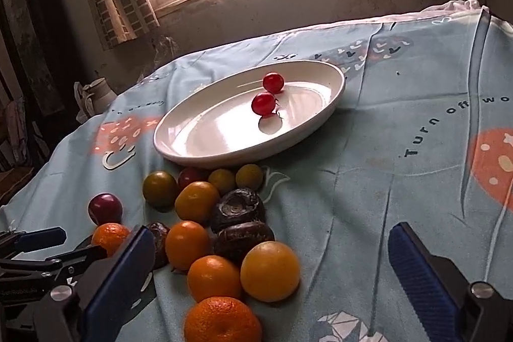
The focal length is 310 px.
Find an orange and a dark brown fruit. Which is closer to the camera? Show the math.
Orange: at (220, 329), depth ≈ 14.4 cm
Dark brown fruit: at (240, 205), depth ≈ 24.9 cm
Depths: 14.4 < 24.9
Closer: orange
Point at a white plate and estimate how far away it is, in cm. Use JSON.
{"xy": [212, 130], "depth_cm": 41.2}
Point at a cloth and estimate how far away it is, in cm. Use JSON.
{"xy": [459, 130], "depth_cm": 24.8}
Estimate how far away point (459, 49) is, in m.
0.374
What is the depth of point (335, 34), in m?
0.628
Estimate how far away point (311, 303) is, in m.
0.172
